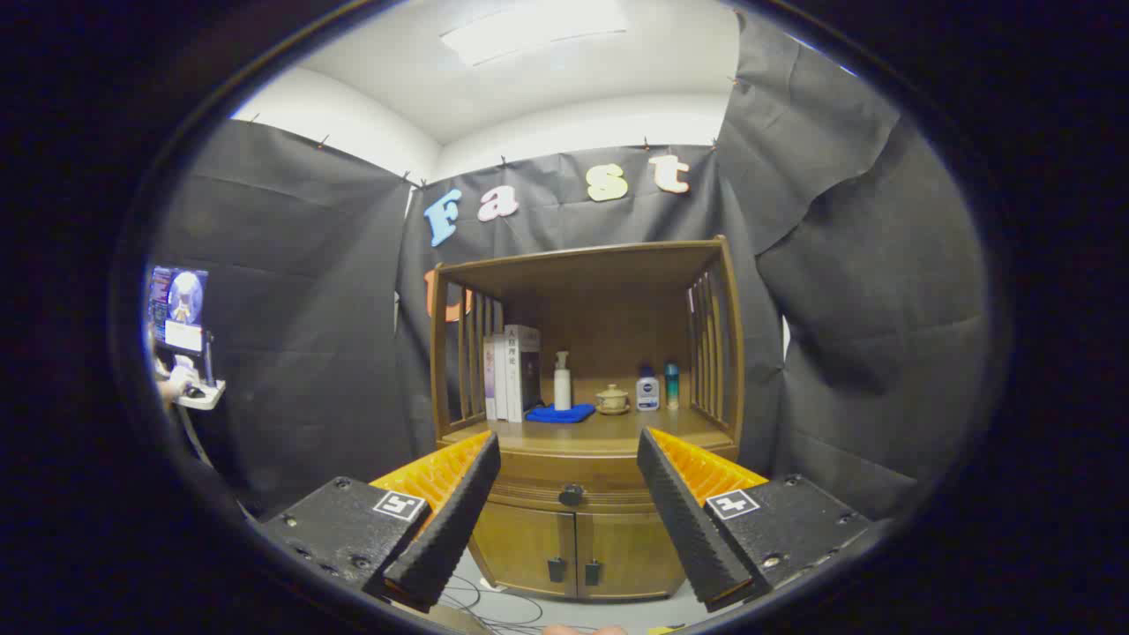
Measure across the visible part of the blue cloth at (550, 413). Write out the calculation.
Real size ≈ 15.4 cm
Edge pixels: (528, 413), (592, 413)
Size in the image = 592 - 528 = 64 px
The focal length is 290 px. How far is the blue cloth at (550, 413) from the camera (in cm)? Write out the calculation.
Depth = focal length · real size / size in the image = 290 · 15.4 / 64 = 69.8 cm
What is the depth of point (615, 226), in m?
1.23
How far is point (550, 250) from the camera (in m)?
1.27
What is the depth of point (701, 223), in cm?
111.6
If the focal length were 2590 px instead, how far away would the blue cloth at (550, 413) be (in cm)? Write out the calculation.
Depth = focal length · real size / size in the image = 2590 · 15.4 / 64 = 623.2 cm
